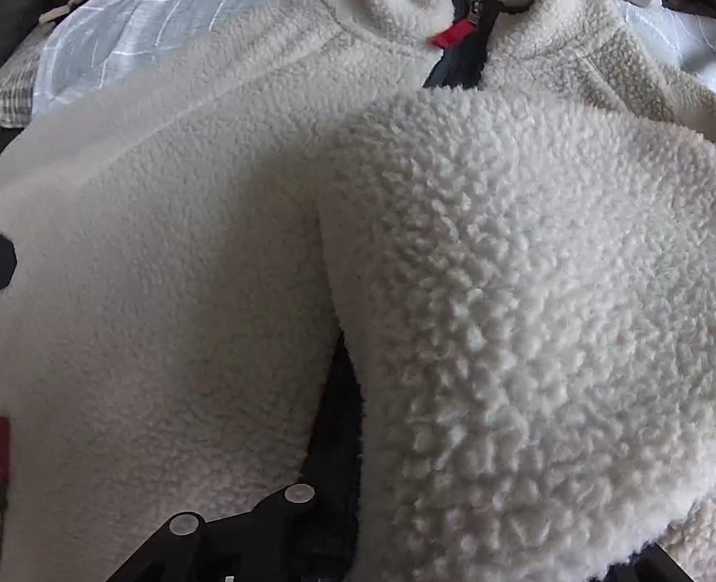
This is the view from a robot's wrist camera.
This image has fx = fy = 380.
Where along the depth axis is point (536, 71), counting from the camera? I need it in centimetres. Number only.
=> 17.1
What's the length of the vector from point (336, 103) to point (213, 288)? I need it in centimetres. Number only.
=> 11.2
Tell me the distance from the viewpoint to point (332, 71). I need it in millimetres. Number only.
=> 196
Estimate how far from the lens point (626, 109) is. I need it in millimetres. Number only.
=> 152
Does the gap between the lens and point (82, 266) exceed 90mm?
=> Yes
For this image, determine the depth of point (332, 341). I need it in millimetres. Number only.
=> 132
